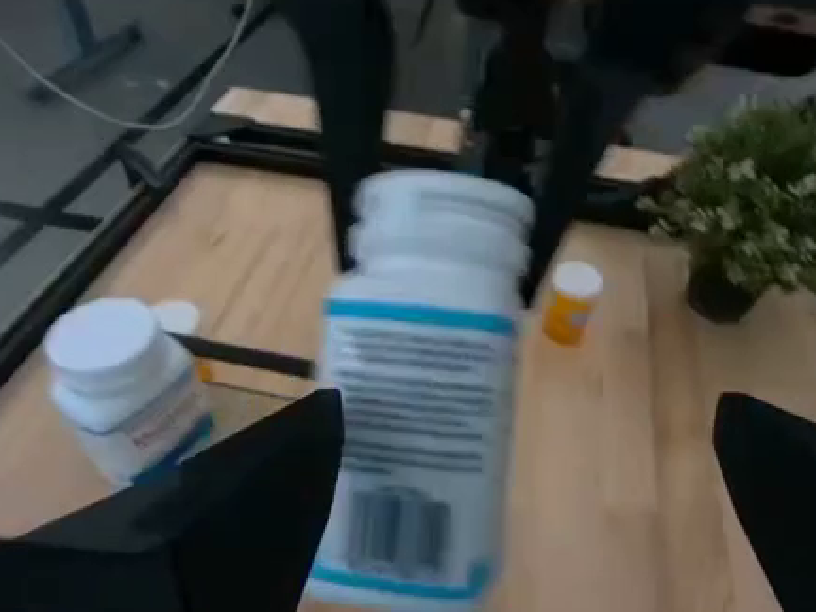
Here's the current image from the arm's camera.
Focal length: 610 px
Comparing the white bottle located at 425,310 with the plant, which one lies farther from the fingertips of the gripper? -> The plant
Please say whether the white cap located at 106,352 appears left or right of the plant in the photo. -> Left
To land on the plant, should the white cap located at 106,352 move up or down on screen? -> Up
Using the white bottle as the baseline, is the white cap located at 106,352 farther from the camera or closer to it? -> Farther
